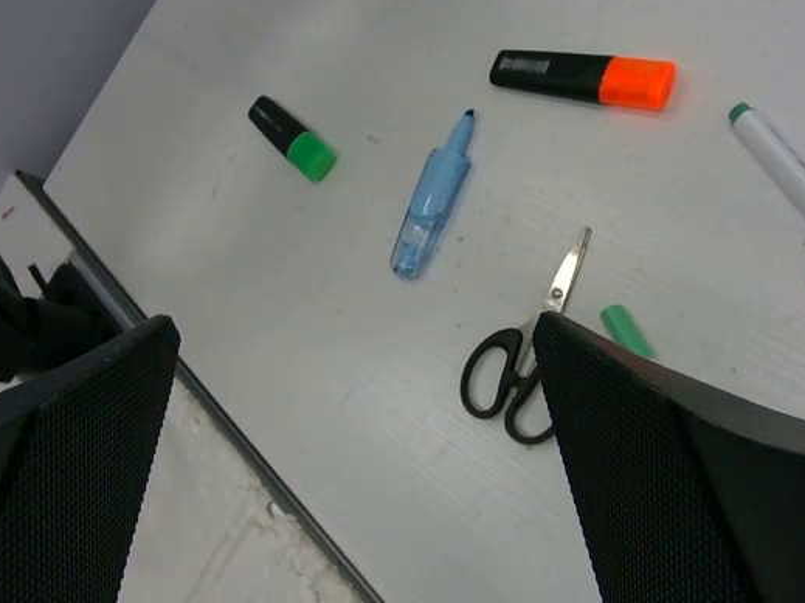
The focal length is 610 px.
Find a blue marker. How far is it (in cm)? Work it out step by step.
Pixel: (447, 168)
Endpoints: (400, 277), (471, 110)
Apparent span = √((471 − 400)² + (277 − 110)²) = 181 px
Physical span ≈ 11.4 cm
Distance = focal length × physical span ÷ apparent span = 610 × 11.4 ÷ 181 = 38.4 cm
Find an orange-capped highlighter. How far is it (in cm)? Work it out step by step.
Pixel: (605, 79)
Endpoints: (492, 68), (670, 87)
Apparent span = √((670 − 492)² + (87 − 68)²) = 179 px
Physical span ≈ 10.3 cm
Distance = focal length × physical span ÷ apparent span = 610 × 10.3 ÷ 179 = 35.1 cm
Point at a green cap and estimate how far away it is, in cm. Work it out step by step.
Pixel: (309, 154)
Endpoints: (294, 139), (328, 173)
Apparent span = √((328 − 294)² + (173 − 139)²) = 48 px
Physical span ≈ 3.7 cm
Distance = focal length × physical span ÷ apparent span = 610 × 3.7 ÷ 48 = 47.0 cm
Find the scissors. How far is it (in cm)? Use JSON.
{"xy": [512, 340], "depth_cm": 32.5}
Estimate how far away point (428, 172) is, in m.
0.378
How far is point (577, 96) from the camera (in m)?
0.345
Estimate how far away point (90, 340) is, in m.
0.498
